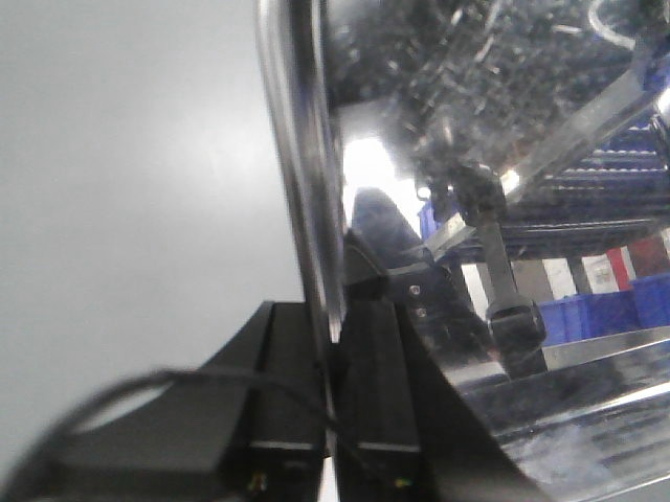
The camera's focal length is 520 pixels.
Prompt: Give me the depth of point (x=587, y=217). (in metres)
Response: ~0.271 m

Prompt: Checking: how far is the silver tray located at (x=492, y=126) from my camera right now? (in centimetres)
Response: ~30.4 cm

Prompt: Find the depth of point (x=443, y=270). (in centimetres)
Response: ~30.3 cm

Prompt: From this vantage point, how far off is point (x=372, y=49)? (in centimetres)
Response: ~27.1 cm

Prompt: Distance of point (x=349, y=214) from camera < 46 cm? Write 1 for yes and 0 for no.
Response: 1

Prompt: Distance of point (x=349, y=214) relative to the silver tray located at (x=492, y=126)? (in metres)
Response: ~0.100 m

